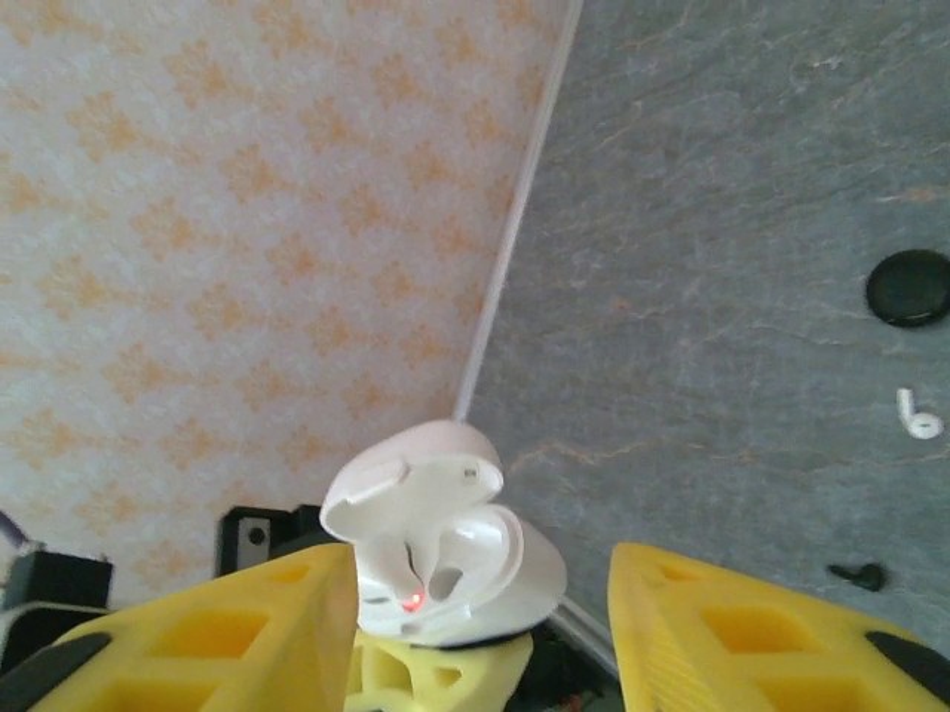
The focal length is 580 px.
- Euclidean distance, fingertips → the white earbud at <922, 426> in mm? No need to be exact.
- That's about 375 millimetres.
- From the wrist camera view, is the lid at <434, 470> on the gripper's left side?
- yes
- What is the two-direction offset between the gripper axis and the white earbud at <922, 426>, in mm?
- Move 270 millimetres right and 123 millimetres down.
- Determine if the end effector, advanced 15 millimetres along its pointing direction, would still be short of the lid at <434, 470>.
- yes
